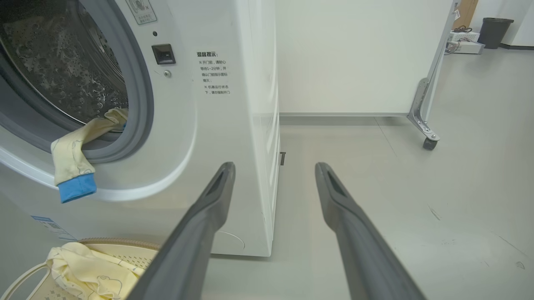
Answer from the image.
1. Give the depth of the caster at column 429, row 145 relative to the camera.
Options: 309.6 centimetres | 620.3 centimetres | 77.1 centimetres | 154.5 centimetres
77.1 centimetres
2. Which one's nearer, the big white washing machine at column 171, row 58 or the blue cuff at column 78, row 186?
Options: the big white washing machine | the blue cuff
the big white washing machine
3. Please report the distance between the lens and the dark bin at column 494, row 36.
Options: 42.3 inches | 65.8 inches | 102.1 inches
102.1 inches
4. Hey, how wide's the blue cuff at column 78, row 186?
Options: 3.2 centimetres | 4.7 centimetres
3.2 centimetres
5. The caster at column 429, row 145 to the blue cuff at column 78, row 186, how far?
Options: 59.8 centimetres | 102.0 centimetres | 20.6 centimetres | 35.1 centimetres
102.0 centimetres
